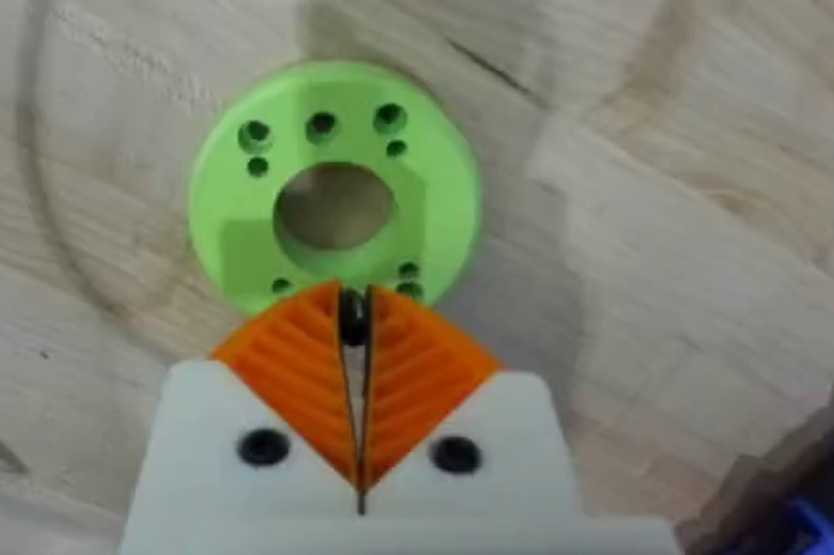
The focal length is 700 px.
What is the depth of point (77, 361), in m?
0.254
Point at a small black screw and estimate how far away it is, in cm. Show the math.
Position in the image: (264, 447)
Endpoints: (237, 447), (289, 447)
Apparent size = 289 - 237 = 52 px
Real size ≈ 1.1 cm
Distance = focal length · real size / apparent size = 700 · 1.1 / 52 = 14.8 cm
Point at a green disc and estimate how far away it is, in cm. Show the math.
Position in the image: (331, 111)
Endpoints: (191, 192), (477, 176)
Apparent size = √((477 - 191)² + (192 - 176)²) = 286 px
Real size ≈ 8.3 cm
Distance = focal length · real size / apparent size = 700 · 8.3 / 286 = 20.3 cm
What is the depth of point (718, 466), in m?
0.283
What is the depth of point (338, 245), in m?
0.230
